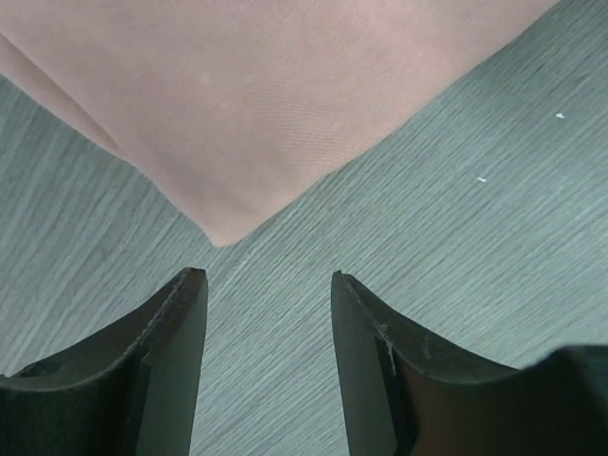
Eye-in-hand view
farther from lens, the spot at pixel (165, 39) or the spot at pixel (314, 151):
spot at pixel (314, 151)
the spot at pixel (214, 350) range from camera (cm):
22.8
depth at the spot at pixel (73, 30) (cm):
13.3
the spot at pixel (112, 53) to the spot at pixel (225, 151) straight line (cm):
4.6
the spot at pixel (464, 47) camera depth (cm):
13.5
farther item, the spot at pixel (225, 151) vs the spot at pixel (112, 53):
spot at pixel (225, 151)
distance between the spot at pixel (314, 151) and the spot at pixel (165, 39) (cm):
5.9
